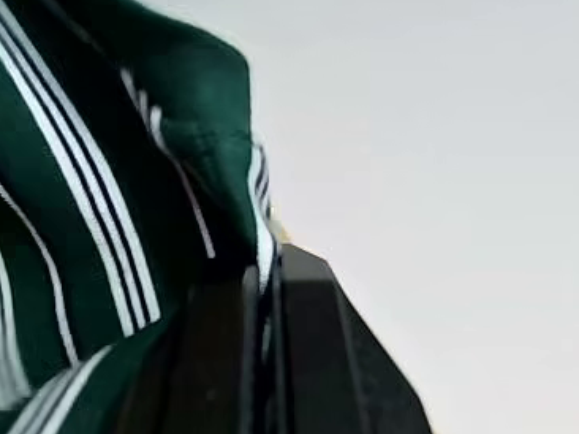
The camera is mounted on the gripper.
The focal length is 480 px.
Prompt: Estimate the distance between the camera and the spot at pixel <325, 339>. I need it in inches.
Response: It's 2.6 inches away.

Prompt: Estimate the distance between the camera and the spot at pixel <277, 251>. I need it in inches.
Response: It's 3.3 inches away.

Prompt: Estimate the distance between the camera and the spot at pixel <227, 377>. I need it in inches.
Response: It's 2.5 inches away.

Prompt: Estimate the distance between the camera and the spot at pixel <328, 385>. I need it in inches.
Response: It's 2.4 inches away.

Prompt: How far apart, point to point, are the spot at pixel <227, 377> and the spot at pixel <325, 339> (inches)?
Response: It's about 0.6 inches.

Prompt: What is the Euclidean distance between the spot at pixel <277, 251> and the spot at pixel <328, 385> (inches)?
Response: approx 1.1 inches

